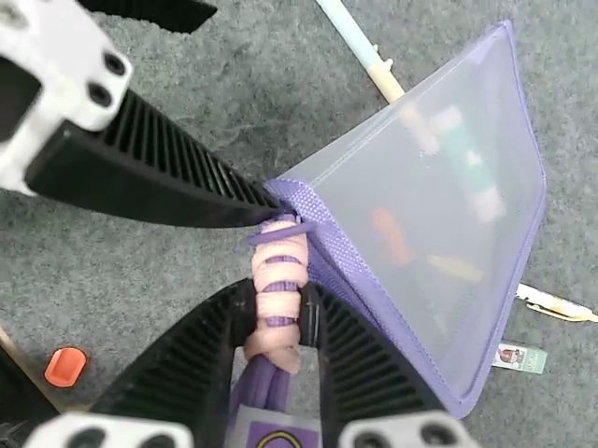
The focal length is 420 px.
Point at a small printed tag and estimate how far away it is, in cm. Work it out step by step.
Position in the image: (519, 357)
Endpoints: (517, 370), (522, 346)
Size in the image = sqrt((522 - 517)^2 + (370 - 346)^2) = 25 px
Actual size: about 1.6 cm
Distance from the camera = focal length * actual size / size in the image = 420 * 1.6 / 25 = 26.9 cm
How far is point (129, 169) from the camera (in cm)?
9.3
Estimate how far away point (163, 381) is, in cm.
8.5
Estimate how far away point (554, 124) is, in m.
0.310
